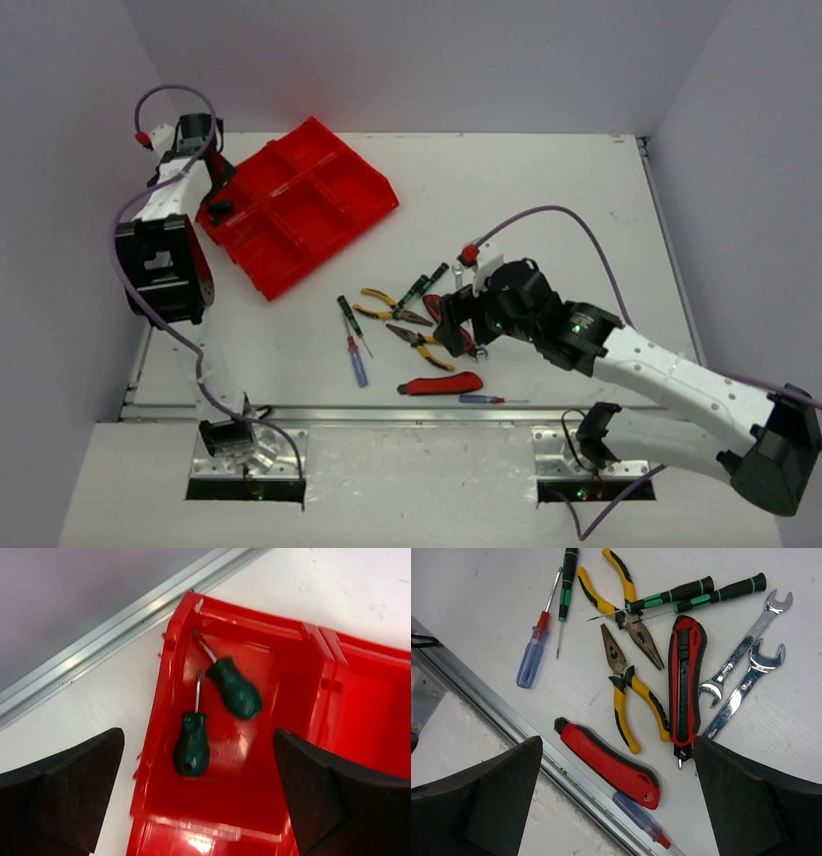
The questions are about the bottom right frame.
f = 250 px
true length of the red-black utility knife at (x=683, y=682):
0.16 m
object width the red-black utility knife at (x=683, y=682):
0.03 m
the red-black utility knife at (x=683, y=682) depth from viewpoint:
0.27 m
